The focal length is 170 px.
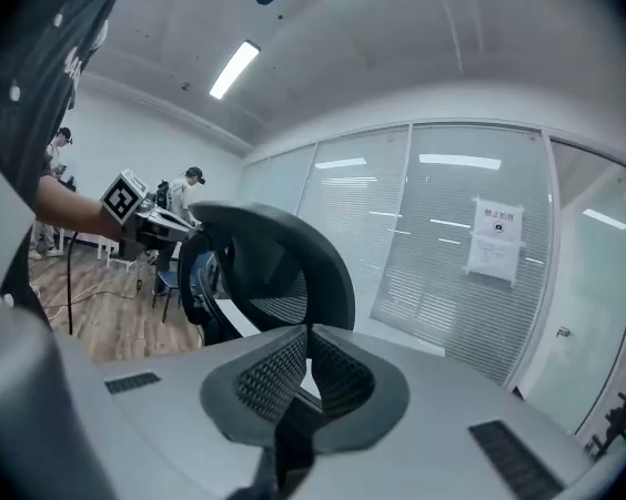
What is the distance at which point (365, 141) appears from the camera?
1.38 meters

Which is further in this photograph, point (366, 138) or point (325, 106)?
point (325, 106)

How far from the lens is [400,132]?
1.17 metres

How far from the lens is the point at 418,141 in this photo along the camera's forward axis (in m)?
1.06

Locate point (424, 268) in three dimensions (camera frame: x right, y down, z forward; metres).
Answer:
(0.719, 0.121, 0.965)

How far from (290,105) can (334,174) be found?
2.08 meters

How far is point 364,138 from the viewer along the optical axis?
138.6cm

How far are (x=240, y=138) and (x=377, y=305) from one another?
139.48 inches

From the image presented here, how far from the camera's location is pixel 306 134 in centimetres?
194.1

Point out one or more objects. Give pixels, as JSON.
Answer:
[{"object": "backrest", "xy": [279, 261]}]

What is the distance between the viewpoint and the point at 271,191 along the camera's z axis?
2214 mm

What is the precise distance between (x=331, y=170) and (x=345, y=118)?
0.68m

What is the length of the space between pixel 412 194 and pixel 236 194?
3.01 metres

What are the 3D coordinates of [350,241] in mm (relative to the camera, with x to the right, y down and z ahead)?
(302, -72, 1343)

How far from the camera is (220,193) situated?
286.3 cm

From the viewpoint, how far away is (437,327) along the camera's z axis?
84.8 centimetres

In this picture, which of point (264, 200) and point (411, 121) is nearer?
point (411, 121)

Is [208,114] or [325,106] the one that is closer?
[325,106]
